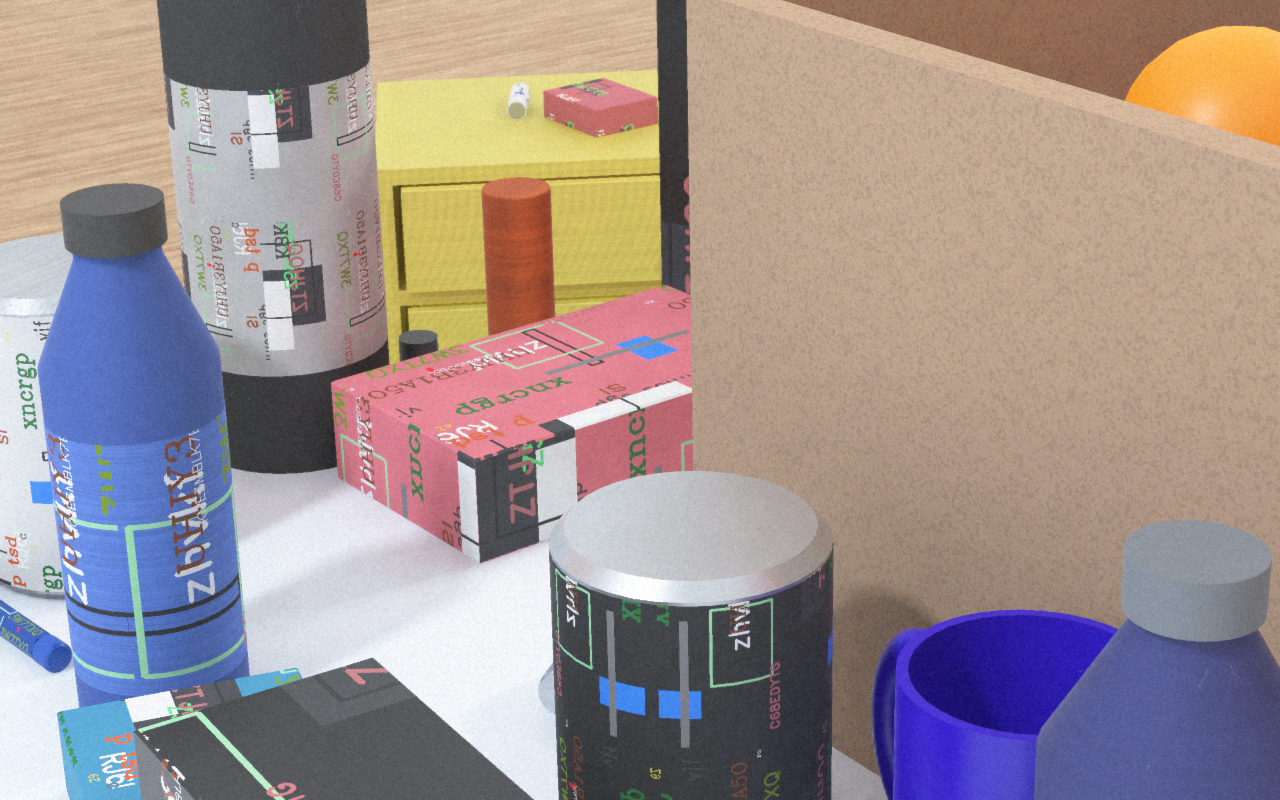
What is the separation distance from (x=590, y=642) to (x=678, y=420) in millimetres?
288

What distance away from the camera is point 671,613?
2.038 feet

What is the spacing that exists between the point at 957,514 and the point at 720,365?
10.7 centimetres

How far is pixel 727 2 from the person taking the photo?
71.2cm

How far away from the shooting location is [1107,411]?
2.049 ft

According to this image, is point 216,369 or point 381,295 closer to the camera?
point 216,369

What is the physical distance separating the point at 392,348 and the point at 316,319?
4.419 ft

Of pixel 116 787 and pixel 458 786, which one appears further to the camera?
pixel 116 787

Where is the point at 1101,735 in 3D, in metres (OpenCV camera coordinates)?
(0.096, 0.070, 0.522)

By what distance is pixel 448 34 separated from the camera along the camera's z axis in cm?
495.8

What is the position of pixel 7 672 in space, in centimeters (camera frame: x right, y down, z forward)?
(-20.5, 8.8, 81.4)

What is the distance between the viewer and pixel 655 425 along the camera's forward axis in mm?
911

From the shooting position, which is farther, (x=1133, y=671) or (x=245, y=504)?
(x=245, y=504)

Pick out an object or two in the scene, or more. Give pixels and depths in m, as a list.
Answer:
- bottle (139,460): 0.737 m
- cylinder (518,252): 1.018 m

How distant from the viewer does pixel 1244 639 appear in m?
0.517

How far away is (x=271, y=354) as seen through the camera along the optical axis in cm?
93.5

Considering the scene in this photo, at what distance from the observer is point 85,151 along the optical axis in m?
4.280

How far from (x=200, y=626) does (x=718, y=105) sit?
0.223 m
